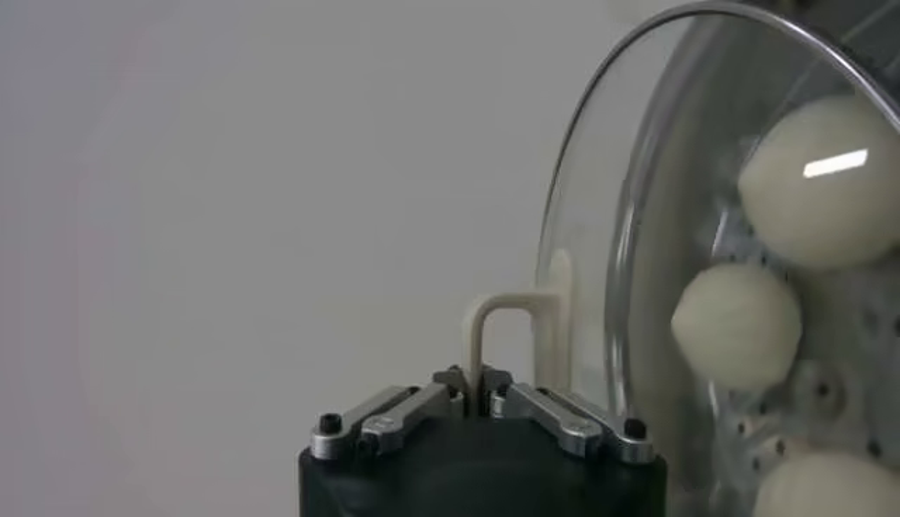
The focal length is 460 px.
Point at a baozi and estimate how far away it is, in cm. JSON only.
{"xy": [823, 183], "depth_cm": 19.7}
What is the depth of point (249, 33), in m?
0.51
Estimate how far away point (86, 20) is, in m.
0.52
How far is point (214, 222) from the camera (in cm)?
51.5
